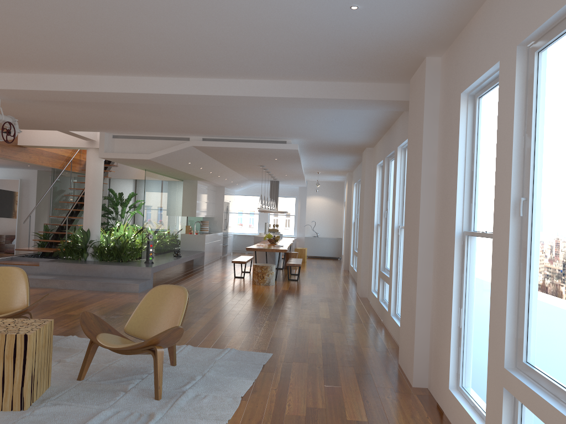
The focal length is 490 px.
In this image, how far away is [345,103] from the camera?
17.1 feet

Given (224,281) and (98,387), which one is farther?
(224,281)

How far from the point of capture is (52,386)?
12.4 feet

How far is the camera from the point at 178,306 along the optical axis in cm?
419

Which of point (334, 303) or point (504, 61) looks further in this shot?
point (334, 303)

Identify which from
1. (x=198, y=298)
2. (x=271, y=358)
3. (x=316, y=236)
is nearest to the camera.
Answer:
(x=271, y=358)

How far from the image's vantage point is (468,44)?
340 cm

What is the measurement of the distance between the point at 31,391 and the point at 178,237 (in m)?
9.76

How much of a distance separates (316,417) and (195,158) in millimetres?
6875

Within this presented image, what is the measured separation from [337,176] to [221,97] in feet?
33.1

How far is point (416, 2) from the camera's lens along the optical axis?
3139mm

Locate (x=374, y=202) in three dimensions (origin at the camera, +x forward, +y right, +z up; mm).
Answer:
(8346, 1558, 165)

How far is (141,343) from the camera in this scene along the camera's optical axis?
3.58 meters

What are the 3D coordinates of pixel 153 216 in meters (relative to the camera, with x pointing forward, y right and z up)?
(10.96, -2.89, -0.09)

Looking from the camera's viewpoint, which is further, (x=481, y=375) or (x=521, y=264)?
(x=481, y=375)

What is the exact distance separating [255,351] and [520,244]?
10.4 ft

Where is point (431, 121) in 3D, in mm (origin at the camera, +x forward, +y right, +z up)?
(4147, 1260, 769)

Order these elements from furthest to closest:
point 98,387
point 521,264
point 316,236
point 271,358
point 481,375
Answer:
point 316,236 > point 271,358 > point 98,387 > point 481,375 > point 521,264

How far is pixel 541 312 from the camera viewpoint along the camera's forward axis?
2.32 metres

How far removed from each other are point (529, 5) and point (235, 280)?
28.1 ft

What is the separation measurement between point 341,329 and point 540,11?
4.59 meters

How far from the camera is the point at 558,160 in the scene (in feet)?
7.29

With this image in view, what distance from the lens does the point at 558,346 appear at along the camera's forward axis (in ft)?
7.05
